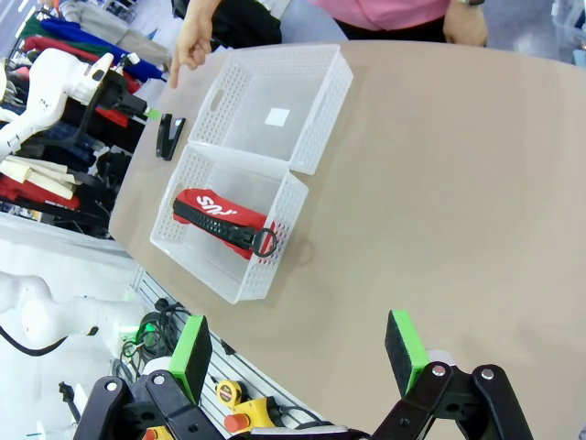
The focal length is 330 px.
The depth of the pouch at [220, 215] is 509 mm.
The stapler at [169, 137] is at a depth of 801 mm.
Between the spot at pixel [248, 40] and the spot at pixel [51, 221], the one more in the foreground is the spot at pixel [248, 40].
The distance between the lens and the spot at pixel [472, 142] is 388 mm.
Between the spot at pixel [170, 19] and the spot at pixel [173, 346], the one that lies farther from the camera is the spot at pixel [170, 19].
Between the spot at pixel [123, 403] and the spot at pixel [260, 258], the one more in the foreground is the spot at pixel [123, 403].
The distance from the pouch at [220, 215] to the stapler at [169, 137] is 416 mm.
